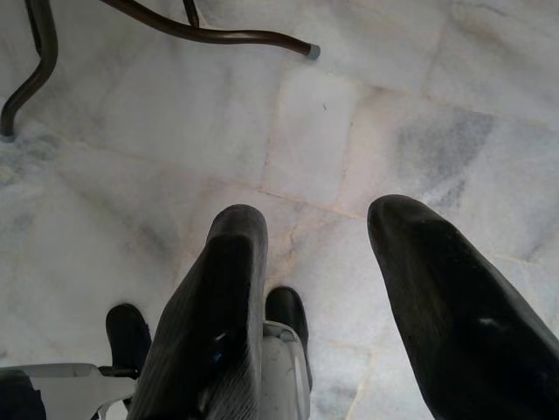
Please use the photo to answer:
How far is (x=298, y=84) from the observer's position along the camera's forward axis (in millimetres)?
687

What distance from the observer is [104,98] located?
0.706 m

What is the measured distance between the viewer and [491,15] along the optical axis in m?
0.683

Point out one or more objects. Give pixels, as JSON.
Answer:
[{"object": "floor", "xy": [175, 113]}]

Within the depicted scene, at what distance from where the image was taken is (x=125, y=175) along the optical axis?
26.98 inches

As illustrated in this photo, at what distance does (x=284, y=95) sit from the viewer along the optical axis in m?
0.686

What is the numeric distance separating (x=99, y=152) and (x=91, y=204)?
10.3cm

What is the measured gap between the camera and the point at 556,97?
2.167ft

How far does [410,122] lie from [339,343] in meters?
0.432

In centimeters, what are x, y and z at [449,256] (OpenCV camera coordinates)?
(3.2, 1.0, 6.7)

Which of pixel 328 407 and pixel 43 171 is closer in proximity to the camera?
pixel 328 407

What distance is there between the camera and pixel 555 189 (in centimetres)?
64.6

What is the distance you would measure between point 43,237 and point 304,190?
0.516 meters

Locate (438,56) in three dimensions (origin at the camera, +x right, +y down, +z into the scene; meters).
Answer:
(0.310, -0.292, 0.679)

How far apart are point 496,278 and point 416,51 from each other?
73.2cm

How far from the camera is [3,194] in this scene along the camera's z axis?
696 millimetres
